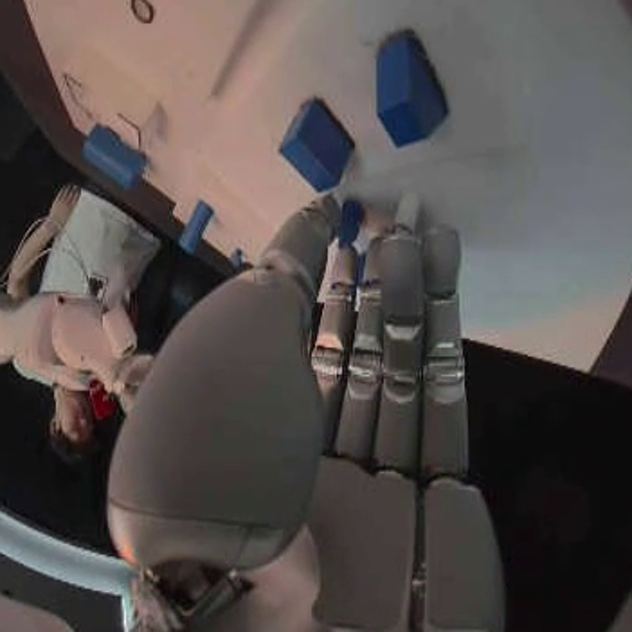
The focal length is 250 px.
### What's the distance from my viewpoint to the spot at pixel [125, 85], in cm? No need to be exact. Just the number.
9

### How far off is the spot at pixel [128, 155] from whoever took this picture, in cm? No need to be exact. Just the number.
17

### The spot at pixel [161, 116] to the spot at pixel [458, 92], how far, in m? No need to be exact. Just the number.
0.17

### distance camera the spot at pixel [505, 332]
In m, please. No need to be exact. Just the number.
0.15

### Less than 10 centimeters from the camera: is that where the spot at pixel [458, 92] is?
Yes

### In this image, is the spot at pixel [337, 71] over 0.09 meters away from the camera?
No

